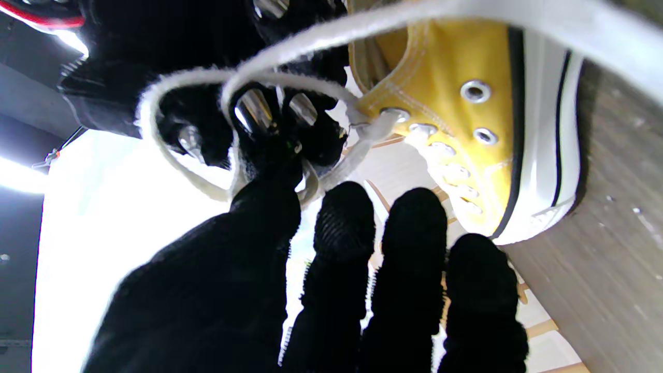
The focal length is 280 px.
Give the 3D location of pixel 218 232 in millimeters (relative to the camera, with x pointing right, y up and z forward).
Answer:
(-27, -8, 74)

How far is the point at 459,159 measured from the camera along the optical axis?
12.0cm

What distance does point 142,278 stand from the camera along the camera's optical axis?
0.213ft

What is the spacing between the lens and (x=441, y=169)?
13.7 centimetres

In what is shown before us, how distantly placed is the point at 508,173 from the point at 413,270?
0.059 meters

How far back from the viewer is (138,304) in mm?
61

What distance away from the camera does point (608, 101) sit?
9.2 cm

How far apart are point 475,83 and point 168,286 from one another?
10.1 centimetres

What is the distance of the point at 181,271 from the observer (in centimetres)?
6.6

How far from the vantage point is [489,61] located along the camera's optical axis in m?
0.080

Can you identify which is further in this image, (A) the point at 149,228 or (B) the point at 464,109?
(A) the point at 149,228

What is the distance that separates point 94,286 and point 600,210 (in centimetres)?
88.2

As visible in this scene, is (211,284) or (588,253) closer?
(211,284)

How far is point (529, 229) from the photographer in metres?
0.150

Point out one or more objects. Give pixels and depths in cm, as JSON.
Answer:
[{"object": "shoe", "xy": [466, 129], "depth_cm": 10.2}]

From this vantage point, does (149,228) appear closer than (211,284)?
No

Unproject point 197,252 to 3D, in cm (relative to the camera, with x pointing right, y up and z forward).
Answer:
(-3.1, -1.3, 7.0)
